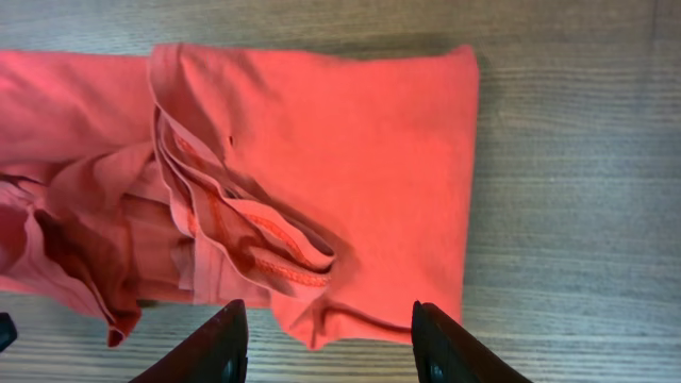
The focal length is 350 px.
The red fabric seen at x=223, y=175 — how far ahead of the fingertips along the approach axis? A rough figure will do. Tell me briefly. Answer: Around 10 cm to go.
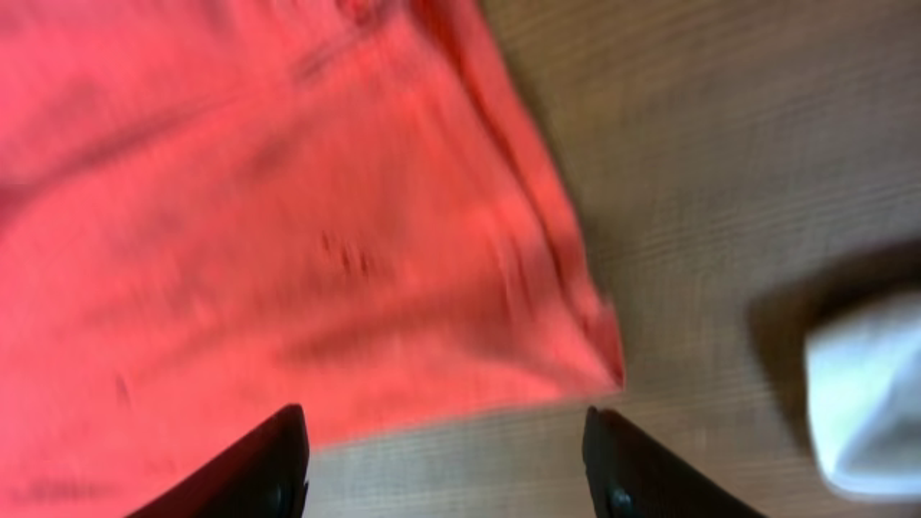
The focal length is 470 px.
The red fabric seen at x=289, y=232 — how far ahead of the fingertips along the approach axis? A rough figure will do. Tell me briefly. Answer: Around 6 cm to go.
